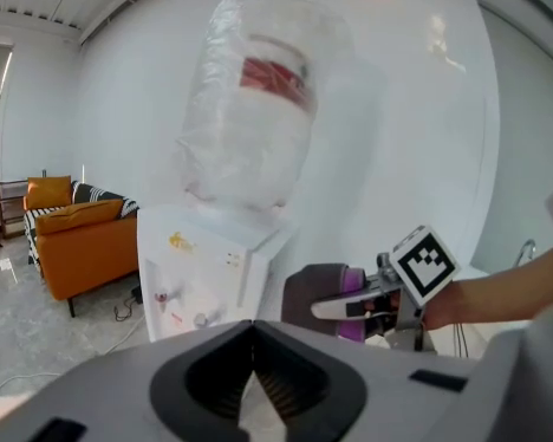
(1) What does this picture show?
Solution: A wide-angle view of a white water dispenser with a plastic-wrapped bottle on top, with an orange sofa to the left and a person's arm with a gripper device bearing a black-and-white marker to the right.
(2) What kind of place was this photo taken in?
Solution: It is an indoor room with white walls and a grey floor.
(3) Measured from the camera, is the spot at pixel <252, 206> farther than the spot at pixel <259, 71>?
Solution: yes
(4) How far away from the viewer does the spot at pixel <196, 291> sit? In mm, please.
Solution: about 329 mm
(5) Can you tell me whether the spot at pixel <371, 98> or the spot at pixel <99, 149> is closer to the camera?
Solution: the spot at pixel <371, 98>
(6) I need to know which is nearer the camera, the spot at pixel <372, 316> or the point located at <314, 293>.
Solution: the spot at pixel <372, 316>
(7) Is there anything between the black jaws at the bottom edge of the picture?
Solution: No, those jaws look empty.
